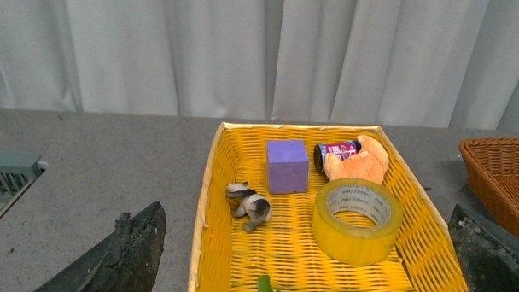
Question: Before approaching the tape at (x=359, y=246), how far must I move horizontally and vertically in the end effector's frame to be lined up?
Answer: right by 0.092 m, then down by 0.227 m

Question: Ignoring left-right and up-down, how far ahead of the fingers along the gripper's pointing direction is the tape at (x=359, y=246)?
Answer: approximately 0.211 m

